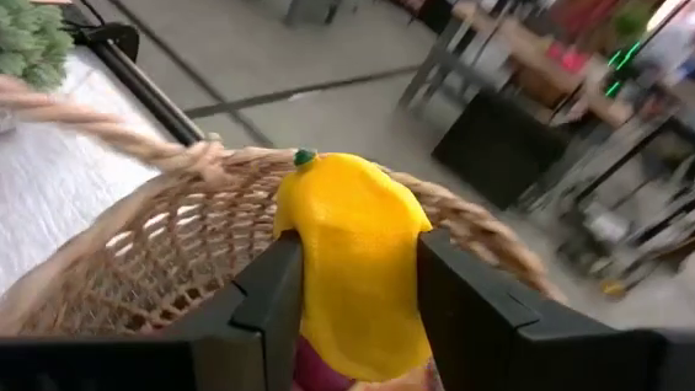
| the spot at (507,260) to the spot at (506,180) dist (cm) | 255 |
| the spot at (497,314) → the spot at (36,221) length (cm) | 41 |
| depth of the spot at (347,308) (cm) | 10 |
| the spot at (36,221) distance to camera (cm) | 34 |
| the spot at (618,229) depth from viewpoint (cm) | 303 |
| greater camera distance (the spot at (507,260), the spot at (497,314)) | spot at (507,260) |
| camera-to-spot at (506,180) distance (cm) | 260 |
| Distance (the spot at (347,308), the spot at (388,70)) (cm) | 346 |
